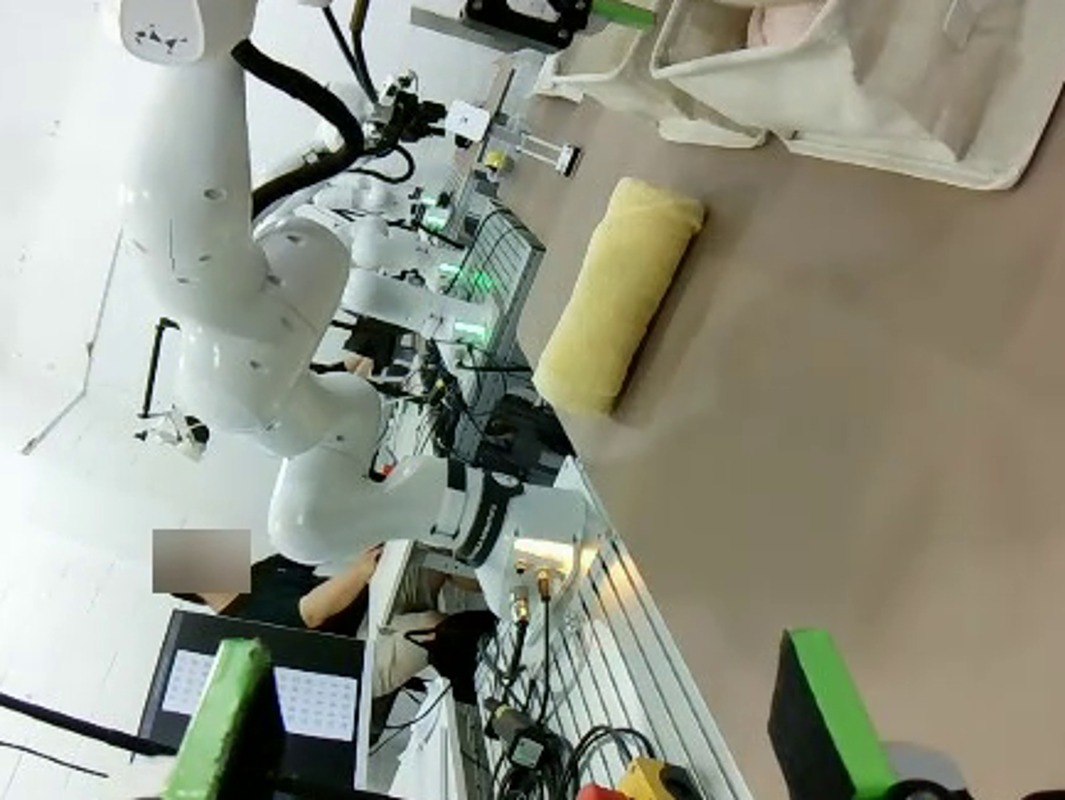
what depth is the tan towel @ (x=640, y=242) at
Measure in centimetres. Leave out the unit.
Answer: 72.9
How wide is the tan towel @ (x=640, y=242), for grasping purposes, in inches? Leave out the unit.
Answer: 2.7
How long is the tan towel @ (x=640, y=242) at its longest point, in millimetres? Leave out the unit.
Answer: 209
